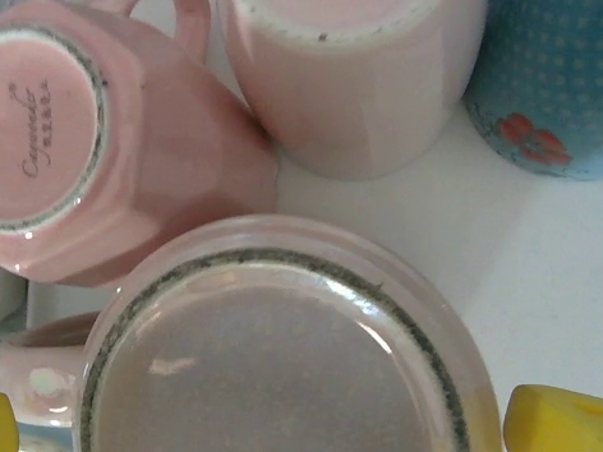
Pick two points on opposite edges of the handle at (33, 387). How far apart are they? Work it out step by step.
Physical size: about 2.6 cm
Edge pixels: (26, 423), (48, 323)
Size in pixels = sqrt((48 - 26)^2 + (423 - 323)^2) = 102 px
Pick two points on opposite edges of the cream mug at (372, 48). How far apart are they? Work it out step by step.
Physical size: about 6.6 cm
Edge pixels: (226, 48), (478, 48)
Size in pixels = 478 - 226 = 252 px
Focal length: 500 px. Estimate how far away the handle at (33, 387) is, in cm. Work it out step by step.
Distance from the camera = focal length * physical size / size in pixels = 500 * 2.6 / 102 = 12.7 cm
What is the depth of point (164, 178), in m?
0.117
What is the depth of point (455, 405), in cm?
8.4
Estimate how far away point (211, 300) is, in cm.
9.4
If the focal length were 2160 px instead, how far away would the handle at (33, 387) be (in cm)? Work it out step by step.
Distance from the camera = focal length * physical size / size in pixels = 2160 * 2.6 / 102 = 55.1 cm
